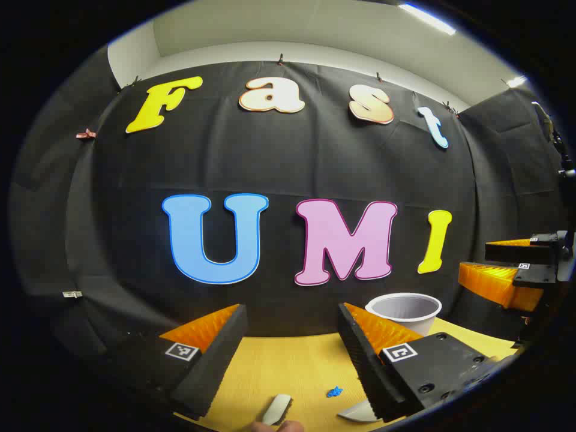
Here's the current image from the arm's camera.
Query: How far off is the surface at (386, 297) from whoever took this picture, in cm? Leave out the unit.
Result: 48.1
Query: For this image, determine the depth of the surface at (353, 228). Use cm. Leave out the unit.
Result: 56.3
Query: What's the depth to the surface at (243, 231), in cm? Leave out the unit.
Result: 52.8
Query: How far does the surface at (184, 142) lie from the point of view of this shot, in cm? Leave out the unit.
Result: 52.2
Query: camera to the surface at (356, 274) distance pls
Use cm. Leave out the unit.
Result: 56.2
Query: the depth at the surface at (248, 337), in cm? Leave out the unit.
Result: 56.4
